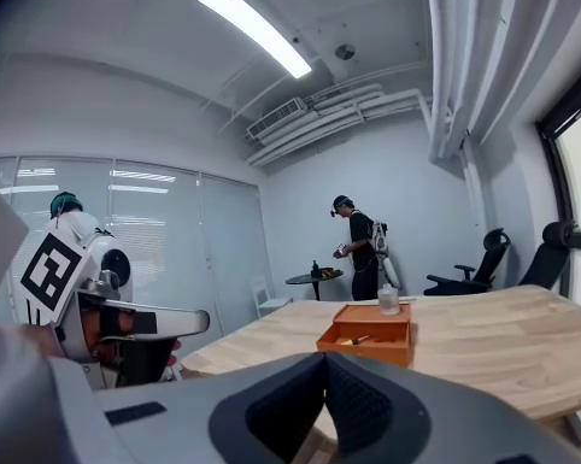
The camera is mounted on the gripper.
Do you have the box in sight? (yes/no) Yes
